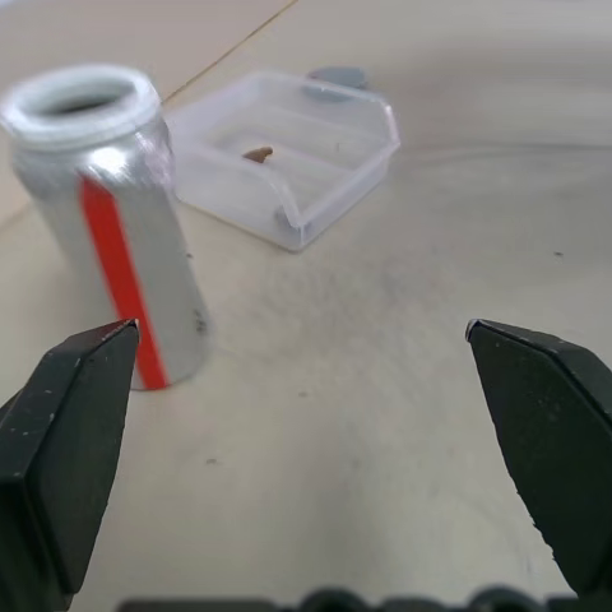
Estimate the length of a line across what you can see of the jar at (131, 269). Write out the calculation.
Real span ≈ 10.9 cm
Edges: (65, 68), (170, 384)
Apparent span = √((170 - 65)² + (384 - 68)²) = 333 px
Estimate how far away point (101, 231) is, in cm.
14.5
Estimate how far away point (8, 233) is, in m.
0.251
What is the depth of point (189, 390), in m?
0.181
